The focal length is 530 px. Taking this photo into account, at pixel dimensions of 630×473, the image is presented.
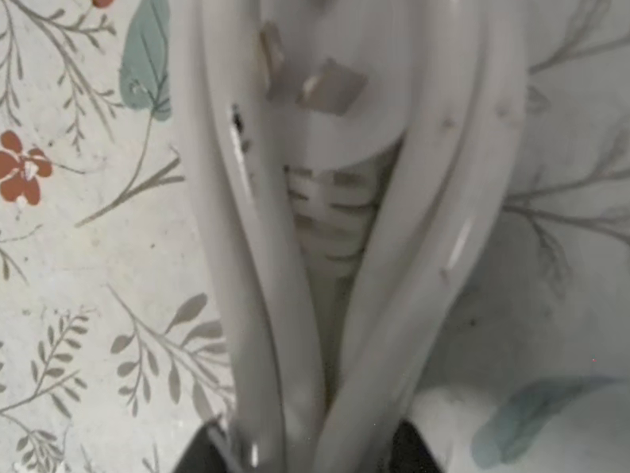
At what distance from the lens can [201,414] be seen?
0.137 m

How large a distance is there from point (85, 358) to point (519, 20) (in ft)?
0.417

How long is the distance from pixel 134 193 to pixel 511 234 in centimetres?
8.3

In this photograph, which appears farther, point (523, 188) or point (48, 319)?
point (48, 319)

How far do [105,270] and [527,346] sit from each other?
0.097 metres

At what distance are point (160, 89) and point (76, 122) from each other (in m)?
0.025

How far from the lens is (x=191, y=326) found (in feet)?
0.428

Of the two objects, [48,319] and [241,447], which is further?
[48,319]

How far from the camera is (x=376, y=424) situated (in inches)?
3.47

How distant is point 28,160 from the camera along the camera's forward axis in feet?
0.437

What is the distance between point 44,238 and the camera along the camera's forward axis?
0.453ft

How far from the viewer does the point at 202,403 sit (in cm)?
13.6

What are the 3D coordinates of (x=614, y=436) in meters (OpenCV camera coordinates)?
(0.055, 0.033, 0.106)

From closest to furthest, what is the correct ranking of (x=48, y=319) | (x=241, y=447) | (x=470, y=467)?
(x=241, y=447) < (x=470, y=467) < (x=48, y=319)

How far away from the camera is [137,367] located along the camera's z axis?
0.139 meters

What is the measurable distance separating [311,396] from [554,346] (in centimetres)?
4.8

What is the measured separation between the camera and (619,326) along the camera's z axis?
0.326ft

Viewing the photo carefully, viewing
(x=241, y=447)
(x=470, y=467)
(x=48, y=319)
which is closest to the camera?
(x=241, y=447)

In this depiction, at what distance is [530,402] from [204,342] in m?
0.071

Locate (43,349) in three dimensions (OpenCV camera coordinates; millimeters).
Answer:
(-73, 27, 149)

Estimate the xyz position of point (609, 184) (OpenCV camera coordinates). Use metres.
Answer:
(0.051, -0.009, 0.093)

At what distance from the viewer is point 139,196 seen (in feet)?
0.411

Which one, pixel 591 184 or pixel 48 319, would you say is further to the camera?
pixel 48 319
